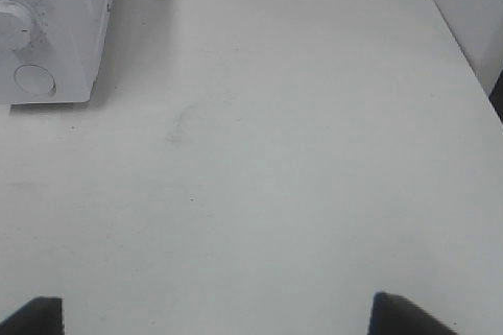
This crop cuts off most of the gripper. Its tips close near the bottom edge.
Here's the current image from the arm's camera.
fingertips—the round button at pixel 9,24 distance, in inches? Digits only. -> 15.5
